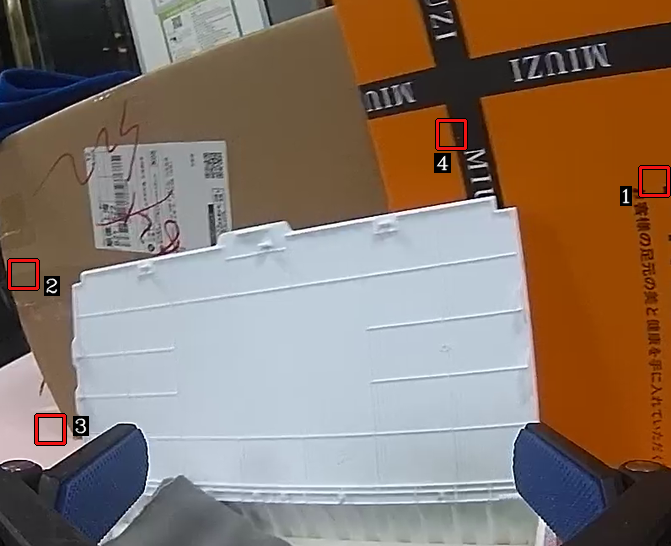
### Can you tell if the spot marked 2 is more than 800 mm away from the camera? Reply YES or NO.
NO.

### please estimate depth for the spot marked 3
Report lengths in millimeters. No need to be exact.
596 mm.

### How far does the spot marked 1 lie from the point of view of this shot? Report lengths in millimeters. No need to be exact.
195 mm.

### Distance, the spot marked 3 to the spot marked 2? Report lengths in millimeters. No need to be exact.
192 mm.

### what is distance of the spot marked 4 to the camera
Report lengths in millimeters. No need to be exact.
233 mm.

